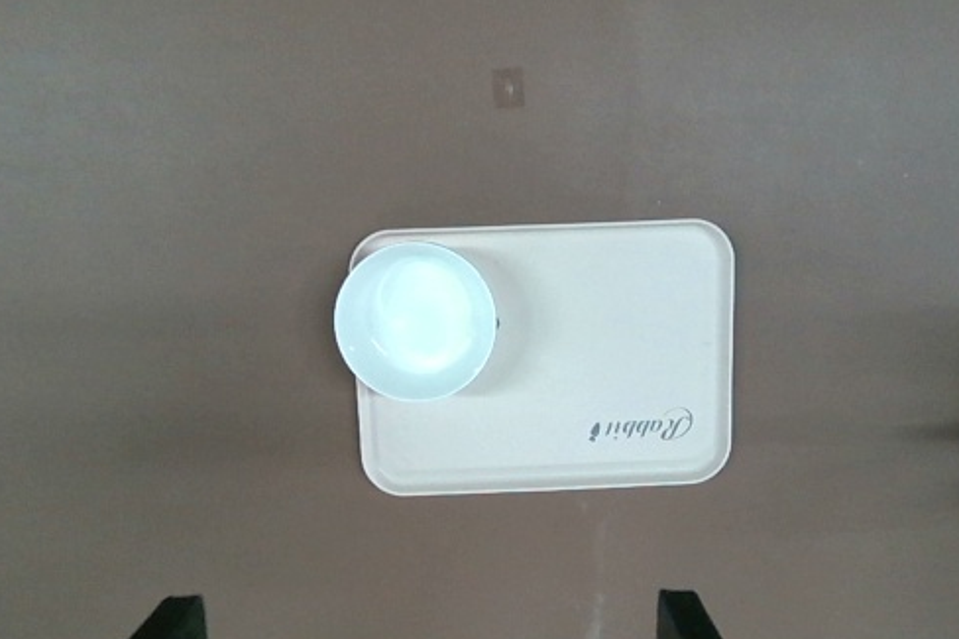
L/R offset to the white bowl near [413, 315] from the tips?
left by 0.05 meters
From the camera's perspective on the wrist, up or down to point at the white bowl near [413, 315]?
up
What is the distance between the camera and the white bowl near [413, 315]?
0.60 meters
